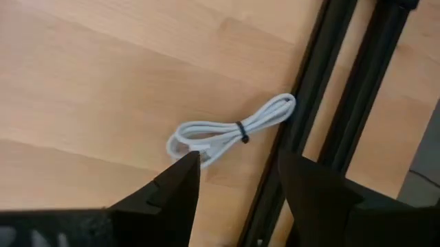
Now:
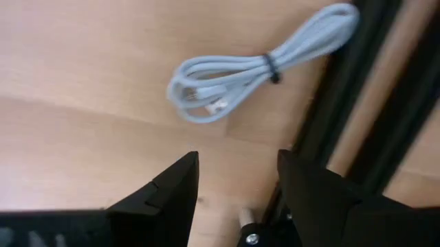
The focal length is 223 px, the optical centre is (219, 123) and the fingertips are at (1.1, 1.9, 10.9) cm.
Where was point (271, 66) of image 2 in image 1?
[243, 131]
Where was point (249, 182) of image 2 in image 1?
[223, 220]
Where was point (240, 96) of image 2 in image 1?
[221, 151]
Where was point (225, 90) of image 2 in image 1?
[209, 147]
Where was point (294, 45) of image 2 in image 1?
[258, 117]
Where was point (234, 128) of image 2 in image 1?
[213, 175]
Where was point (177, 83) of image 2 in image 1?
[174, 140]
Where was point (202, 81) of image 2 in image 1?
[193, 140]
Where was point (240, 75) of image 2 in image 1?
[221, 136]
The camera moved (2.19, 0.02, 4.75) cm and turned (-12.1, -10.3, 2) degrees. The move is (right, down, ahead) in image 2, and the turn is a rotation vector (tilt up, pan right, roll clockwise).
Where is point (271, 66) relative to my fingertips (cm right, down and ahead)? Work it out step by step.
In image 1: (243, 131)
Lens distortion: small
Corrected for the turn = (243, 131) rotated by (12.1, 10.3, -2) degrees = (285, 81)
Disparity in y = 81 − 66 = 15 px
Pixels from centre = 81 − 123 = -42 px
Depth = (focal length × move down − pixels from centre × move ahead) / disparity = (223 × 0.02 − (-42) × 4.75) / 15 = (4.46 − (-199.5)) / 15 = 203.96 / 15 = 13.6 cm
Right of the camera = (x − centre x) × depth / focal length = (271 − 219) × 13.6 / 223 = 3.2 cm
Down from the camera = (y − centre y) × depth / focal length = (66 − 123) × 13.6 / 223 = -3.5 cm
Offset = (right, down, depth) − fingertips = (3.2, -3.5, 13.6) − (1.1, 1.9, 10.9) = (2.1, -5.4, 2.7) cm
Would closing now pinch that exact spot? no
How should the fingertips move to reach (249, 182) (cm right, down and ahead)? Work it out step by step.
In image 1: (223, 220)
Lens distortion: small
Corrected for the turn = (223, 220) rotated by (12.1, 10.3, -2) degrees = (265, 168)
Disparity in x = 265 − 249 = 16 px
Pixels from centre = 265 − 219 = 46 px
Depth = (focal length × move right − pixels from centre × move ahead) / disparity = (223 × 2.19 − 46 × 4.75) / 16 = (488.37 − 218.5) / 16 = 269.87 / 16 = 16.9 cm
Right of the camera = (x − centre x) × depth / focal length = (249 − 219) × 16.9 / 223 = 2.3 cm
Down from the camera = (y − centre y) × depth / focal length = (182 − 123) × 16.9 / 223 = 4.5 cm
Offset = (right, down, depth) − fingertips = (2.3, 4.5, 16.9) − (1.1, 1.9, 10.9) = (1.2, 2.6, 6.0) cm
Would closing now pinch that exact spot? no
